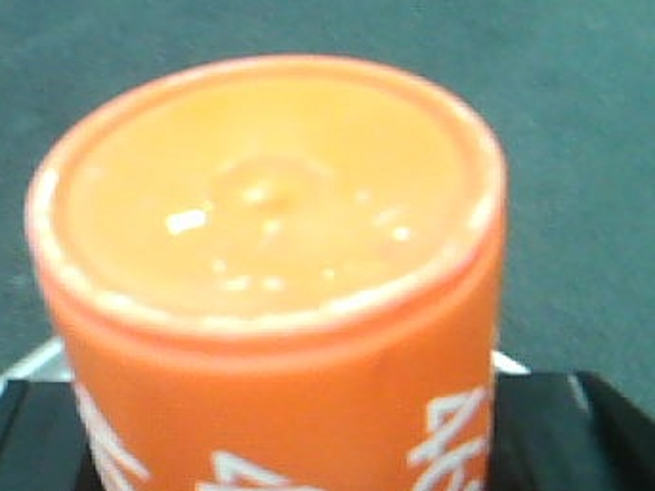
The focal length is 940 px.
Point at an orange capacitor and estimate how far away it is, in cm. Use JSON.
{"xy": [270, 329], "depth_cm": 6.9}
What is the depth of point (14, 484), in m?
0.093
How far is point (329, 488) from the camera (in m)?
0.078
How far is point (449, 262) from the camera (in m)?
0.074
